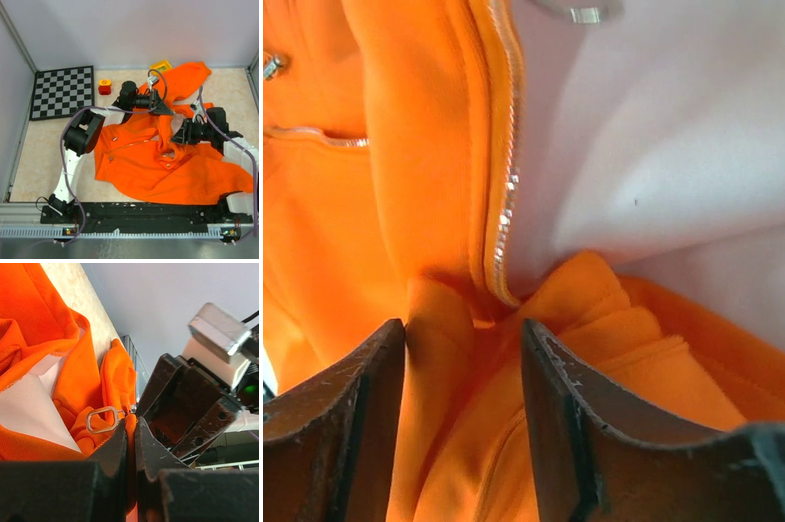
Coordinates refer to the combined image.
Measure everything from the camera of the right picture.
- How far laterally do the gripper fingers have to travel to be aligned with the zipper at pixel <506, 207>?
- Right: 1.3 centimetres.
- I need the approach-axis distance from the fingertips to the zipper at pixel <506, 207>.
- ~1.8 centimetres.
